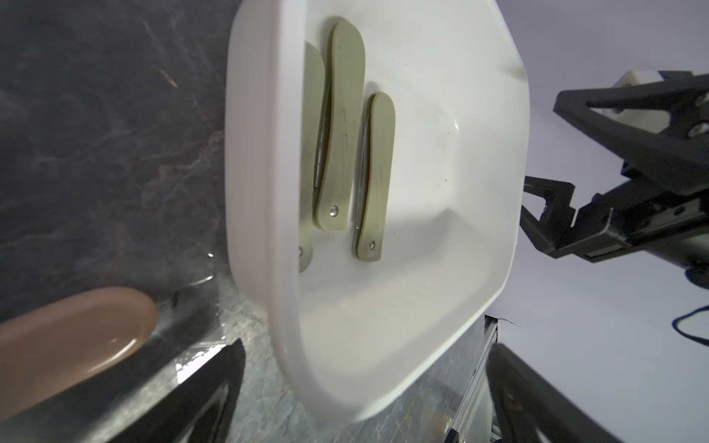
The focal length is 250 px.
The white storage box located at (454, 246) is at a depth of two hundred twenty-three millimetres.
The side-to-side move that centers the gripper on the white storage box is eighty-seven millimetres to the right.
